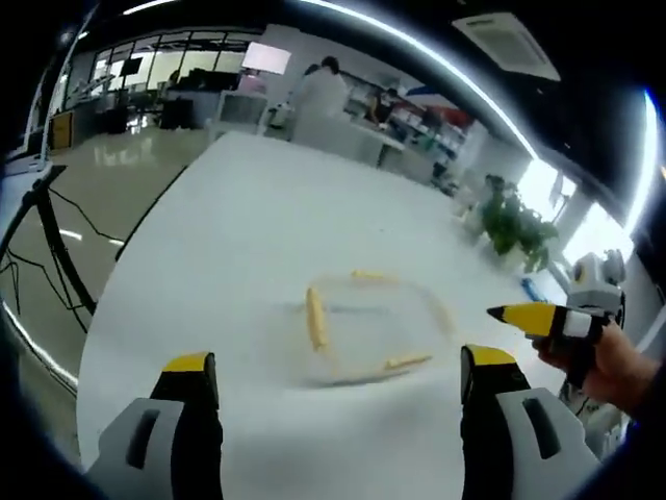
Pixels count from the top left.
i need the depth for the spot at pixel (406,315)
34.5 centimeters
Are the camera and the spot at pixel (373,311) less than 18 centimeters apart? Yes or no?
no
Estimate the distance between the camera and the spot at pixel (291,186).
56.4 centimeters
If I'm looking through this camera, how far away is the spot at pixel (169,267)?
24.6 centimeters
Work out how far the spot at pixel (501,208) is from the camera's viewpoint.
64.3 centimeters
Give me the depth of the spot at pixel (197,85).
227.6 centimeters
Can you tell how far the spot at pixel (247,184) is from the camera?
49.4 centimeters
